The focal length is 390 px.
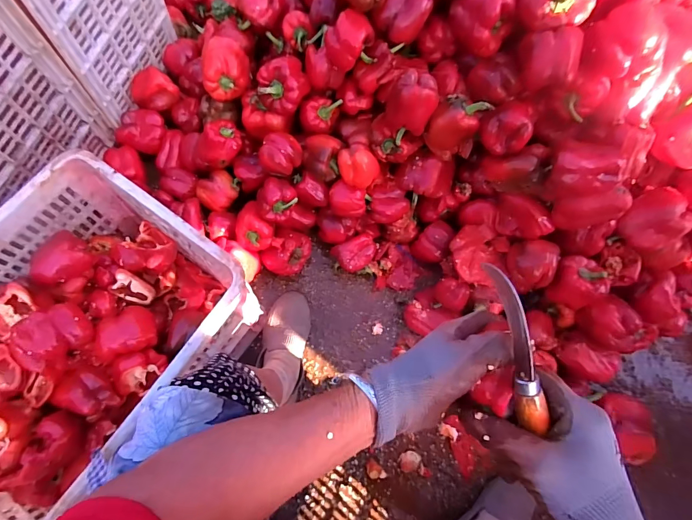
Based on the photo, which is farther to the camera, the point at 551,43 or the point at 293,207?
the point at 293,207

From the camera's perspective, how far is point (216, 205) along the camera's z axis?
804 millimetres

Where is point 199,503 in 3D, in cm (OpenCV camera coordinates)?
(-9.4, 15.5, 23.1)

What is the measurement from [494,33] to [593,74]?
164mm

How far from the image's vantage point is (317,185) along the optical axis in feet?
2.539

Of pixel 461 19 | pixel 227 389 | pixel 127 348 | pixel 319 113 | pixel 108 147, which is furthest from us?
pixel 108 147

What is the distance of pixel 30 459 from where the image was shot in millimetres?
509

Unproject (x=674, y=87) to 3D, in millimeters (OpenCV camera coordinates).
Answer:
(547, -286, 714)

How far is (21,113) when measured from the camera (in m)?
0.627

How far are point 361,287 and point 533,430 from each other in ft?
1.842

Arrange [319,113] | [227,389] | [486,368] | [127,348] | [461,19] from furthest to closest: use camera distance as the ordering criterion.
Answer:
[319,113], [461,19], [127,348], [227,389], [486,368]

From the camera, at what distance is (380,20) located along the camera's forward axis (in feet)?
2.211

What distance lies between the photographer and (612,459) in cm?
26.9

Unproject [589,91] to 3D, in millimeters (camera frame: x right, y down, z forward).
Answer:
(380, -263, 660)

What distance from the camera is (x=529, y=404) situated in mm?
285

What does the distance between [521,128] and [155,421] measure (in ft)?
2.152

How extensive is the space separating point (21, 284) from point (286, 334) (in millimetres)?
431

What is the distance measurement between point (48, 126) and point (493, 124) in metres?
0.786

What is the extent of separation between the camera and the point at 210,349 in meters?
0.589

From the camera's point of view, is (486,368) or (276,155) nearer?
(486,368)

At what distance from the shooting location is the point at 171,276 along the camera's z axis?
656 millimetres

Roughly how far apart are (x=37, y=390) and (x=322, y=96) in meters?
0.720

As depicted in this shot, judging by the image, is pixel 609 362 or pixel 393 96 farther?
pixel 609 362
